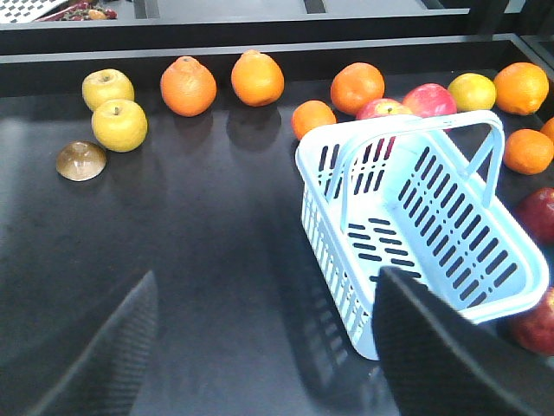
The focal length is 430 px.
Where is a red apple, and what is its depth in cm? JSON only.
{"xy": [429, 100], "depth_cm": 68.6}
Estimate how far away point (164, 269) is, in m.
0.549
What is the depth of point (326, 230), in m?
0.473
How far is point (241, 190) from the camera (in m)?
0.647
